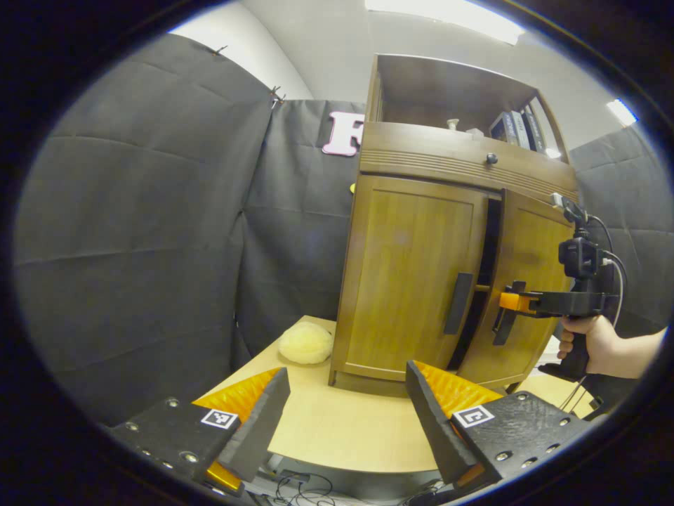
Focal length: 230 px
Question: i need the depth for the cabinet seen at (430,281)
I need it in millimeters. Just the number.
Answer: 367

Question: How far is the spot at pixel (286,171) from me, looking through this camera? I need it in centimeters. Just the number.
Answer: 92.8

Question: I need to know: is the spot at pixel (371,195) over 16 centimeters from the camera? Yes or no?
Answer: yes

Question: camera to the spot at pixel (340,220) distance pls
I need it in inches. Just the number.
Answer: 36.1

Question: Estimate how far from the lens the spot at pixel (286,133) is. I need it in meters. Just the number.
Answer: 0.918

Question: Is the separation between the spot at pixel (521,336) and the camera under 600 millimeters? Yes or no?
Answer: yes

